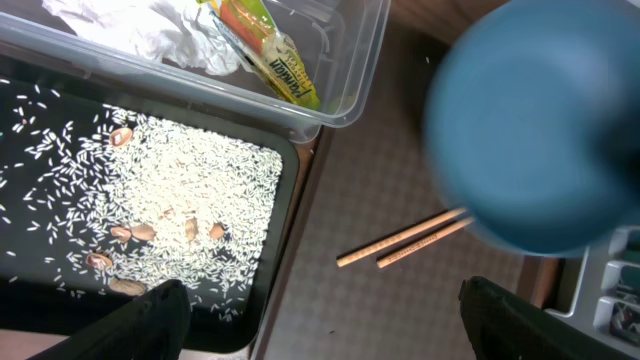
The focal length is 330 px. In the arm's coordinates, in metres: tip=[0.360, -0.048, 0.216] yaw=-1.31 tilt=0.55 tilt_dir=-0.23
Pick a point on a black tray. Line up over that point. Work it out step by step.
Black tray: at (41, 310)
Spot straight below the gripper: (255, 221)
Gap right in the picture ≈ -0.168 m
Gap up in the picture ≈ -0.069 m
Picture right, in the arm's axes = (cos(yaw), sin(yaw)) = (cos(-1.31), sin(-1.31)) = (0.258, -0.966)
Picture up, in the arm's axes = (-sin(yaw), cos(yaw)) = (0.966, 0.258)
Move = gap right × picture right + gap up × picture up = -0.168 × (0.258, -0.966) + (-0.069) × (0.966, 0.258) = (-0.110, 0.144) m
New position = tip + move = (0.360, -0.048) + (-0.110, 0.144) = (0.250, 0.096) m
Distance to move = √((-0.110)² + 0.144²) = 0.181 m
Lined up to begin with (within 0.02 m)? 0.181 ≥ 0.02, so no
